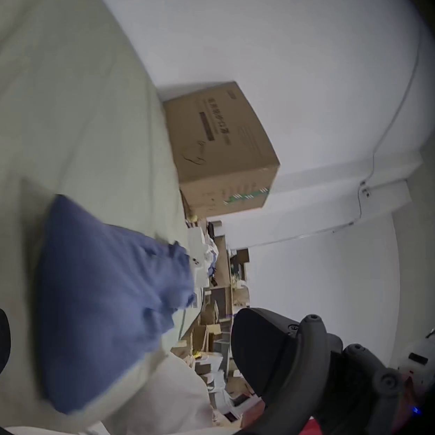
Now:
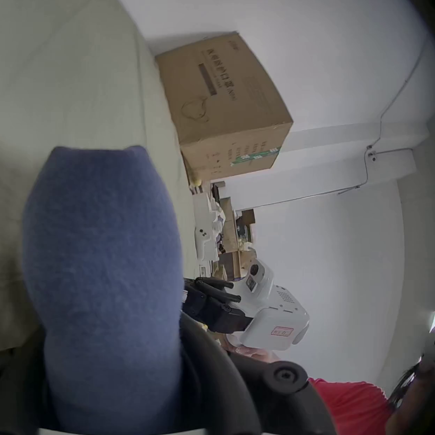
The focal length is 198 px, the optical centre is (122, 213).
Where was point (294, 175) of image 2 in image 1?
[289, 215]
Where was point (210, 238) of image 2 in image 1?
[202, 267]
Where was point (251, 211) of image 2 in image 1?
[245, 250]
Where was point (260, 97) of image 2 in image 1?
[252, 142]
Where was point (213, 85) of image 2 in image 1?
[211, 131]
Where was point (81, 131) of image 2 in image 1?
[114, 166]
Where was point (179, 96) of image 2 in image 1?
[181, 140]
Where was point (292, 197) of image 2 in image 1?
[286, 236]
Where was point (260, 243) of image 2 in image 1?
[254, 281]
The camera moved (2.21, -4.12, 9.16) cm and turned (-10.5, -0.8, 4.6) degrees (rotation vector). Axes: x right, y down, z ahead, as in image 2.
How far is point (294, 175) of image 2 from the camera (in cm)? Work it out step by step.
Same point in image 1: (289, 215)
Lens distortion: too large to triangulate
Depth by eye ~ 230.1 cm
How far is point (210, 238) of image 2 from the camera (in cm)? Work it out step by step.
Same point in image 1: (202, 267)
Lens distortion: too large to triangulate
Depth by eye ~ 72.1 cm
